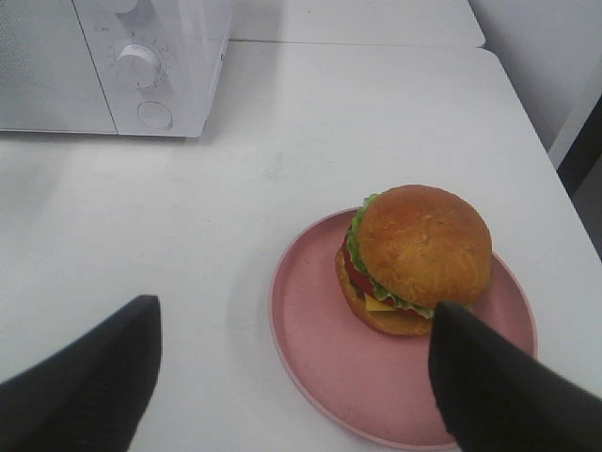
Is the burger at 419,259 inside 10 cm of the manipulator's finger tips?
No
